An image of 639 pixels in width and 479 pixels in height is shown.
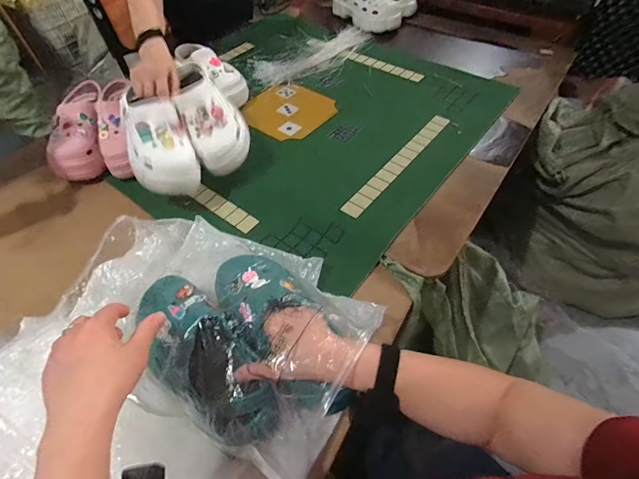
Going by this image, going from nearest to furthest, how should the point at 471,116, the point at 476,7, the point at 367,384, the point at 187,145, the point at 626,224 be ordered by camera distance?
the point at 367,384 < the point at 187,145 < the point at 471,116 < the point at 626,224 < the point at 476,7

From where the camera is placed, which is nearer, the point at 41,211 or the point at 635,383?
the point at 41,211

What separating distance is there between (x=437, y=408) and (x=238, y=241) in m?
0.402

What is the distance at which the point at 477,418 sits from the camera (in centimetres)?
37.3

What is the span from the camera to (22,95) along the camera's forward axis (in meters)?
2.006

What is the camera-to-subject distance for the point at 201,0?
3.764ft

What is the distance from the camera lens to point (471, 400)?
1.232ft

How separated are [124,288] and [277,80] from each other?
706 millimetres

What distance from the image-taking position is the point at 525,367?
1.046 m

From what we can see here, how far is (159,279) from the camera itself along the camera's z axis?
1.744ft

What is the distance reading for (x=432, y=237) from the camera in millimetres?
669

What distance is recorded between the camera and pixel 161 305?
507 millimetres

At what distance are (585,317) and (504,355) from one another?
668 mm

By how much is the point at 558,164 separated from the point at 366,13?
799 mm

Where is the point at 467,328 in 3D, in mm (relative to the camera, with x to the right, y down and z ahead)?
(355, 214, 867)

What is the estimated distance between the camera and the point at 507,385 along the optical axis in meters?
0.380

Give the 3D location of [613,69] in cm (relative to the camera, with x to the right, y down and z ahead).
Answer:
(103.9, -60.1, 127.8)

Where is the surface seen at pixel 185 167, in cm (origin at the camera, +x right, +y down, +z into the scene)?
(-24.5, -13.2, 66.4)

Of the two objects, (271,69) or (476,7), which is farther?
(476,7)

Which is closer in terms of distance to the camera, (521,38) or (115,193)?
(115,193)

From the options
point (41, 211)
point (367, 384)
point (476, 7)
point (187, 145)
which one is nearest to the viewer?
point (367, 384)

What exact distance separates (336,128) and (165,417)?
0.714m

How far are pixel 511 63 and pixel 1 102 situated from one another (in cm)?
244.1
